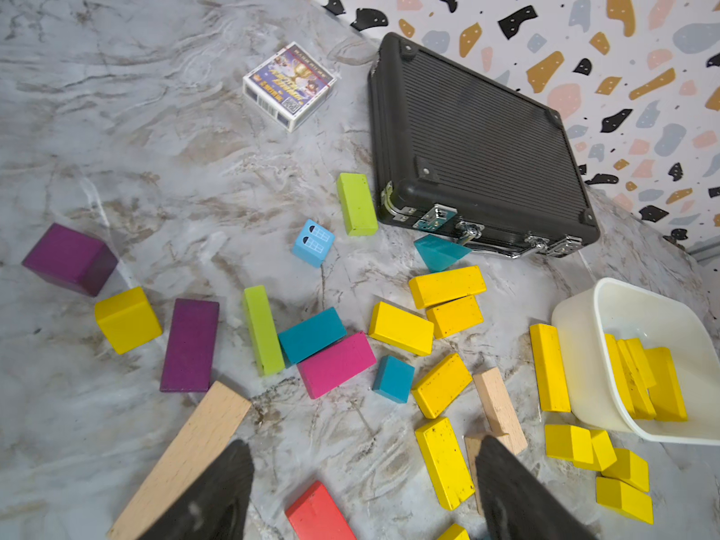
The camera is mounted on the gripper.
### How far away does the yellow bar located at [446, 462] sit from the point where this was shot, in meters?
0.248 m.

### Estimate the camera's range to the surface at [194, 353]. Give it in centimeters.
20.8 cm.

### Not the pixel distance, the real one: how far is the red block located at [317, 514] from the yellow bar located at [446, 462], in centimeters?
11.2 cm.

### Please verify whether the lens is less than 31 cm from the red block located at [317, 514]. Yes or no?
Yes.

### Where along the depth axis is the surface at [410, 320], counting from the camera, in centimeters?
28.3 cm.

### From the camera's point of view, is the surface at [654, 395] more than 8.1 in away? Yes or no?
Yes.

